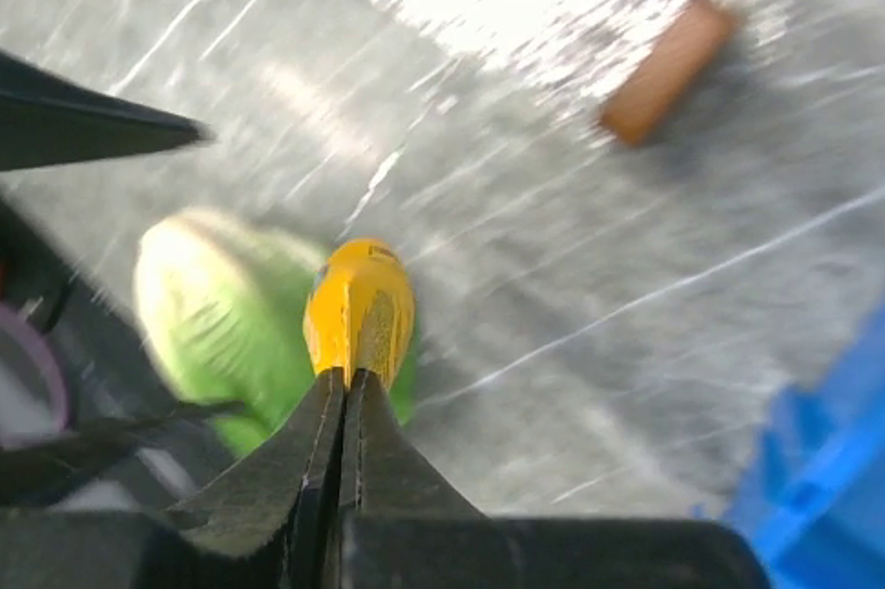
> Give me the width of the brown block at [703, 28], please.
2 cm
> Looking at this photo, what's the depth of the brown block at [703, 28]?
25 cm
